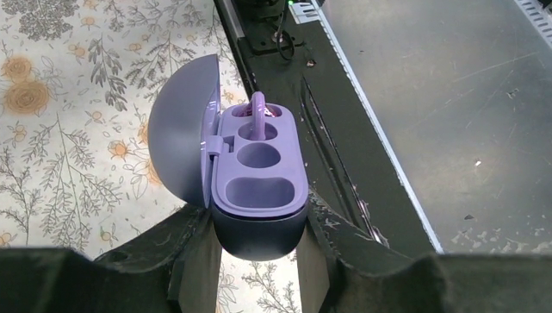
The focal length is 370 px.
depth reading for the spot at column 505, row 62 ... 53.3 cm
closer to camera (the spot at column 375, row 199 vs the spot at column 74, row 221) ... the spot at column 74, row 221
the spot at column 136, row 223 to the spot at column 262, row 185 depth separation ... 25.3 cm
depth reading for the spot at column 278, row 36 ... 45.2 cm
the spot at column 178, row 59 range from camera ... 43.9 cm
